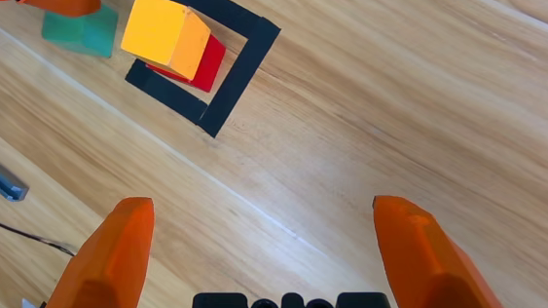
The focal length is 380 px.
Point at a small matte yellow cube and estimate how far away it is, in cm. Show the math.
Pixel: (165, 33)
Edge pixels: (128, 19), (204, 49)
Span in pixels = √((204 - 128)² + (49 - 19)²) = 82 px
Real span ≈ 5.2 cm
Depth = focal length · real span / span in pixels = 380 · 5.2 / 82 = 24.1 cm
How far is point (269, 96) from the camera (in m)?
0.307
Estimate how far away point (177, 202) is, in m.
0.331
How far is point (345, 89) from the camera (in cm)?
29.1
